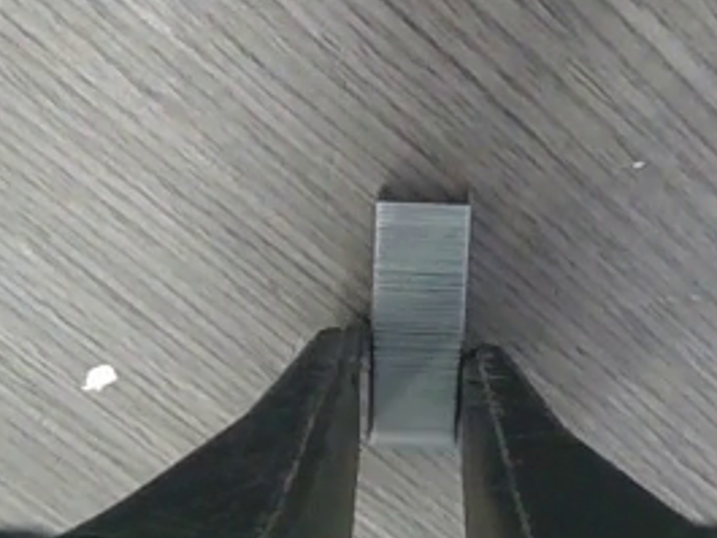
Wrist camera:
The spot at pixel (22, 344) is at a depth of 160 mm.
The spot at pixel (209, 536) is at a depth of 79 mm.
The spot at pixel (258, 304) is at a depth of 154 mm.
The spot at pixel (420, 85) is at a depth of 137 mm.
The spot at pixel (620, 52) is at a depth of 133 mm.
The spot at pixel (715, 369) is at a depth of 153 mm.
